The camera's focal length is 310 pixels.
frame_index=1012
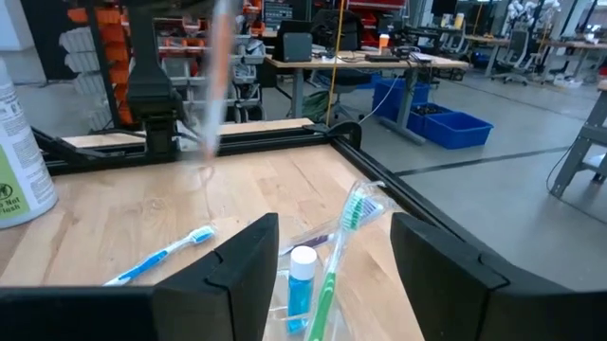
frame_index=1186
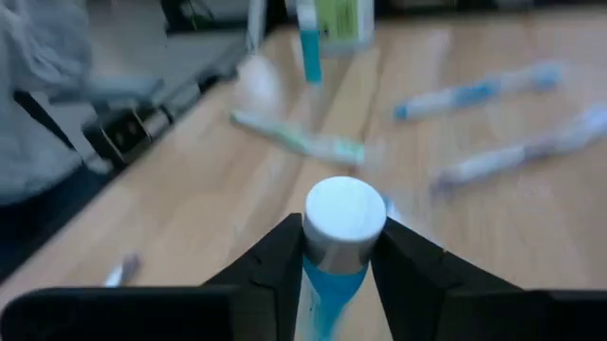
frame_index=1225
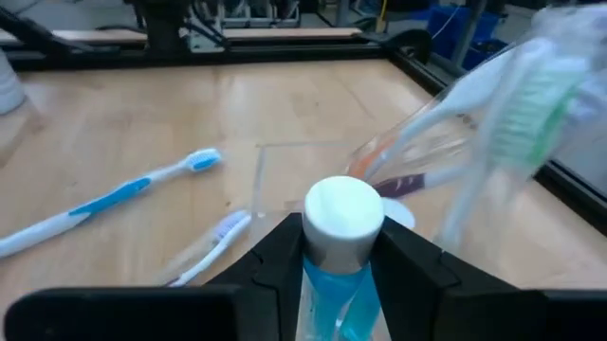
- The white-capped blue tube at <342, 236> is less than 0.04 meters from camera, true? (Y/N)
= N.
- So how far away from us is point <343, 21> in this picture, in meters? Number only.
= 2.24
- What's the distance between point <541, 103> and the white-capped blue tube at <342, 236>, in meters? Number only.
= 0.07
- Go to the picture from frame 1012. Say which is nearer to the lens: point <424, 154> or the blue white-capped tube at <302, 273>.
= blue white-capped tube at <302, 273>
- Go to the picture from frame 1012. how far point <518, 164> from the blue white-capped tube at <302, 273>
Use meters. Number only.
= 3.03
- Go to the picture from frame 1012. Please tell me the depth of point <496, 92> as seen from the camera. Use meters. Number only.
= 4.81
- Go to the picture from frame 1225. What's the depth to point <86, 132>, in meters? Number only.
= 0.32
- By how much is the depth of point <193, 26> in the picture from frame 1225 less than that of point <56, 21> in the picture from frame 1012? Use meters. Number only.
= 3.00
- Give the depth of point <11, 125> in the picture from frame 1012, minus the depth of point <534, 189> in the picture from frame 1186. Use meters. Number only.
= 0.17
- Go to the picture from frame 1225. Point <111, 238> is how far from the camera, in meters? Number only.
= 0.22
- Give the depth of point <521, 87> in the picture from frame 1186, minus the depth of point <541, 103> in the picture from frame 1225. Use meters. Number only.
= 0.24
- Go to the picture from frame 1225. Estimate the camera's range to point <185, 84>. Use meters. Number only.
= 0.42
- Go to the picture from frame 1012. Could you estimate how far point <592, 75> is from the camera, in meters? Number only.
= 5.21
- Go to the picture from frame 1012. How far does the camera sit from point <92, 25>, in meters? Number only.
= 2.02
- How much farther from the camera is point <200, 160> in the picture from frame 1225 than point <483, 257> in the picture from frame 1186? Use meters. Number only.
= 0.09
